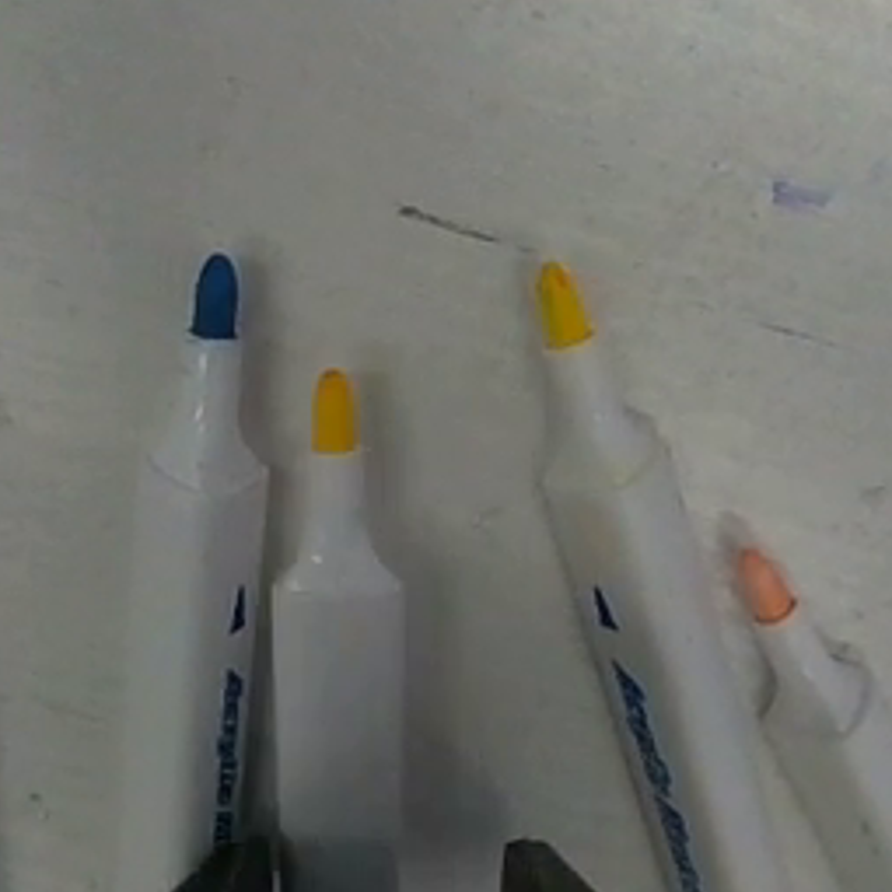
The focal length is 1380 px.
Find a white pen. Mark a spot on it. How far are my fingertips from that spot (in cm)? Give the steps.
Where the fingertips would meet: at (382, 807), depth ≈ 14.9 cm
White pen: at (201, 505), depth ≈ 13.7 cm
Ahead = object depth - fingertip depth = 13.7 - 14.9 = -1.2 cm
Right of the fingertips ≈ -1.8 cm
Down from the fingertips ≈ -3.1 cm
Total distance = √(ahead² + right² + down²) = √((-1.2)² + (-1.8)² + (-3.1)²) = 3.8 cm
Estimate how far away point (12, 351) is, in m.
0.132
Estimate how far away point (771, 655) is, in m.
0.146
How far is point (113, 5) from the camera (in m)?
0.119
